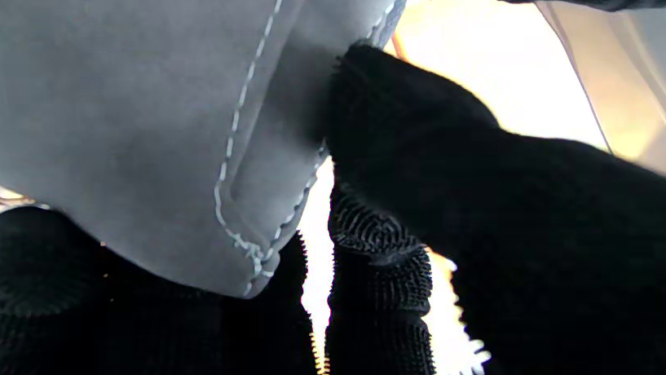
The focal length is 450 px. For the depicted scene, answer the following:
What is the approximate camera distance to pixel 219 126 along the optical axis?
0.083 meters

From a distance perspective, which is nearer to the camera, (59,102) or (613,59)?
(59,102)

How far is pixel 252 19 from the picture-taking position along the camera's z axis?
0.079 meters

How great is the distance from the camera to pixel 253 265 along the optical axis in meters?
0.098

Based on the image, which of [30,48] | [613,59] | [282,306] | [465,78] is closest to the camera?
[30,48]

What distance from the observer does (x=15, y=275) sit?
0.074m

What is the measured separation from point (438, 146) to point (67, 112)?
0.063 metres

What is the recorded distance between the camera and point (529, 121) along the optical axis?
0.661m

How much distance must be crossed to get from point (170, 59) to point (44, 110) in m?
0.024

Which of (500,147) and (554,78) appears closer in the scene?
(500,147)

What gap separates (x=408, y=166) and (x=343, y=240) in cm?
4.7

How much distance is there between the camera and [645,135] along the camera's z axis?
0.744 m

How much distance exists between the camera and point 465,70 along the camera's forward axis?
2.093 ft

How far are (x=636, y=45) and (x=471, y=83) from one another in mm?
334

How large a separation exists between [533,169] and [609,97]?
2.547 ft

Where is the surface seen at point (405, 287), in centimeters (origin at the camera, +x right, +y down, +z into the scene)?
(1.8, 2.7, 12.3)

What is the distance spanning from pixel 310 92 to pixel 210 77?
0.077ft

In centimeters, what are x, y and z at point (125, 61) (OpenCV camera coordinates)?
(-3.6, -2.2, 7.2)

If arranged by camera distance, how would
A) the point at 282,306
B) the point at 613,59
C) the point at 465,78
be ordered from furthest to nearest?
the point at 613,59, the point at 465,78, the point at 282,306

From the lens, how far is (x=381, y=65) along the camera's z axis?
0.088 m

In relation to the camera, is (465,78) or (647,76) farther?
(647,76)

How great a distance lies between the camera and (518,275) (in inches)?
2.43

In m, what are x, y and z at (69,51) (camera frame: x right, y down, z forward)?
(-0.044, -0.023, 0.068)
